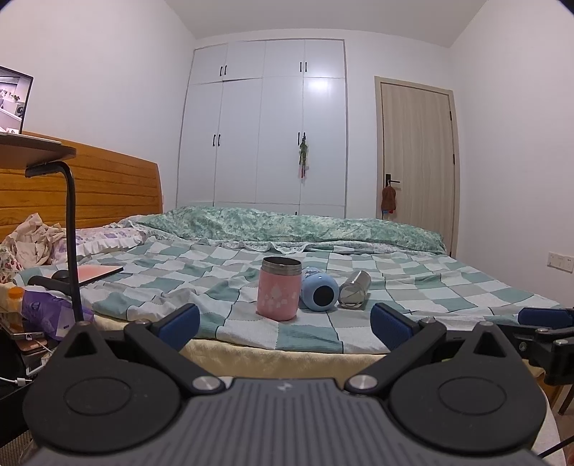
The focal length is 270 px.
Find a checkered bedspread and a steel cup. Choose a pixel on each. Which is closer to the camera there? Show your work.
Checkered bedspread: pixel (431, 287), depth ~ 69.5 cm
Steel cup: pixel (354, 289), depth ~ 56.2 cm
Depths: 56.2 < 69.5
Answer: steel cup
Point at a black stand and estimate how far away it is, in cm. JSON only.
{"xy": [70, 229], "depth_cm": 32.3}
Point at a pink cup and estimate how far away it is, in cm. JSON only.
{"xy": [279, 293], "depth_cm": 47.5}
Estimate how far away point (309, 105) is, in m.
2.357
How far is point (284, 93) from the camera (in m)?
2.369
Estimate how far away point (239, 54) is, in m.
2.365
